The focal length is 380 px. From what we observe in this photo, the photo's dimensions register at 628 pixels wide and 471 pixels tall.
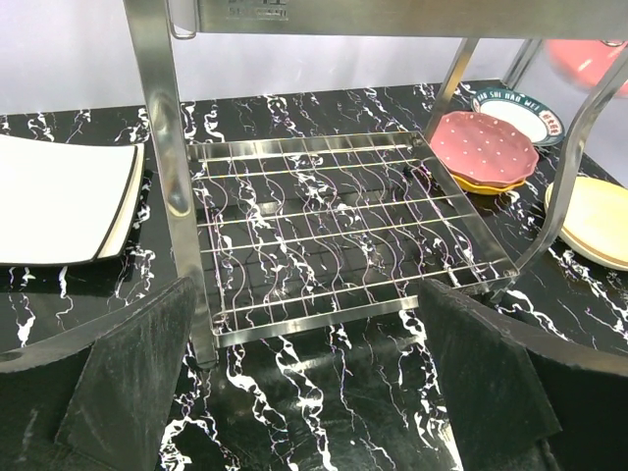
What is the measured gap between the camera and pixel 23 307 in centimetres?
42.2

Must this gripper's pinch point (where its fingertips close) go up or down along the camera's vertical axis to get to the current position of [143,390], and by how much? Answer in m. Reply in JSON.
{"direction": "down", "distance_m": 0.021}

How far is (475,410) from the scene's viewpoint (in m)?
0.101

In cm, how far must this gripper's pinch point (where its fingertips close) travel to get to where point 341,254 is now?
38.6

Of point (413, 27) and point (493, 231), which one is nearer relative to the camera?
point (413, 27)

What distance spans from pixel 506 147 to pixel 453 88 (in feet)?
0.722

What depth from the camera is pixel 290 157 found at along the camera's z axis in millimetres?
646

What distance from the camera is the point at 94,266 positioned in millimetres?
466

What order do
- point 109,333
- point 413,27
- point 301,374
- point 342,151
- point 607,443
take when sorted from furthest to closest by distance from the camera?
point 342,151, point 301,374, point 413,27, point 109,333, point 607,443

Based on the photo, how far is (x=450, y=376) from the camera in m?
0.118

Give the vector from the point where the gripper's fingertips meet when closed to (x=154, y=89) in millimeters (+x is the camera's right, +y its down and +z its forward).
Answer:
(-90, -104, 67)

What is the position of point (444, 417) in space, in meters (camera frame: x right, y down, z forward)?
(0.140, 0.195, 0.414)

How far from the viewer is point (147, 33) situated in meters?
0.192

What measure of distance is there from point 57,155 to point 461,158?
63.3 centimetres

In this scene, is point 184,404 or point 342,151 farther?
point 342,151

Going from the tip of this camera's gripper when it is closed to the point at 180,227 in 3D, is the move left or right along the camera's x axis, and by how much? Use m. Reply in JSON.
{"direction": "left", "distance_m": 0.097}

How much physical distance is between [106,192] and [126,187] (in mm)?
25

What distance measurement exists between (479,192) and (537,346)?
622mm

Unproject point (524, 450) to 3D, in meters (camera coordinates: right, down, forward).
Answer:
(0.044, 0.044, 0.079)

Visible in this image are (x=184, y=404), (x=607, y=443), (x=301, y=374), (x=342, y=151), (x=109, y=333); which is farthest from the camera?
(x=342, y=151)

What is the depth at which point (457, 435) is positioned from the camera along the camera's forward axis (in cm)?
11.3

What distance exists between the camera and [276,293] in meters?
0.479

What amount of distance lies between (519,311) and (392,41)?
56.9cm

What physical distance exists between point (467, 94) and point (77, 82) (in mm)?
785

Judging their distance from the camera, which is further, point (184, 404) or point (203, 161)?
point (203, 161)

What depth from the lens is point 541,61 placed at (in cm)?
87.5

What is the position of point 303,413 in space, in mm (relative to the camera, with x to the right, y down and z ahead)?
(-12, 182, 396)
